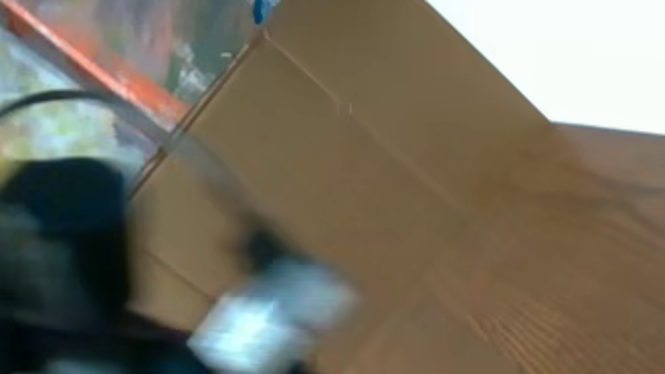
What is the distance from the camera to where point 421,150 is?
3.643 feet

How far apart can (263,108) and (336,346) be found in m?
0.433

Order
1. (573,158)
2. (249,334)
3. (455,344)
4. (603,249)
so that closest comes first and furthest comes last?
1. (249,334)
2. (603,249)
3. (455,344)
4. (573,158)

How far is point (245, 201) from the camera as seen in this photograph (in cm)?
108.8

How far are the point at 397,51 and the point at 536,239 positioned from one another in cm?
37.8

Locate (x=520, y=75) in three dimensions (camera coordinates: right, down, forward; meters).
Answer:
(0.299, -0.175, 1.059)

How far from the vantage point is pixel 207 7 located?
105.3cm

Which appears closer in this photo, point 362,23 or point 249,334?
point 249,334

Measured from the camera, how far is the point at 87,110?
1047 millimetres

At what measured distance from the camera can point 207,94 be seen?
3.514ft

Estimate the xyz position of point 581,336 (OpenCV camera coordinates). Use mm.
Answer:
(283, 170, 734)

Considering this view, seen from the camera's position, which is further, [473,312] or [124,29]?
[124,29]

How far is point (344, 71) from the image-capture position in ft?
3.550

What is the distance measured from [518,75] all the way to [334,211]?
1.211 ft

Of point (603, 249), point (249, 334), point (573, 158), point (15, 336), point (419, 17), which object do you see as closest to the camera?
point (249, 334)

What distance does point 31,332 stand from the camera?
29.9cm

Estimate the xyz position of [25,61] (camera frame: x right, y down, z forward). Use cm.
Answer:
(-47.2, -19.1, 102.0)

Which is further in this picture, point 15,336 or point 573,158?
point 573,158

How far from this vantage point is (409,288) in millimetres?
1146

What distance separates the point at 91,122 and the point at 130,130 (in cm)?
6.0

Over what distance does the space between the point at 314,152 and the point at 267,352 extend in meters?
0.839

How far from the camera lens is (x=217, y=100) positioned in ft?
3.485

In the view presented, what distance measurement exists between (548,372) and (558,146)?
45.9 centimetres
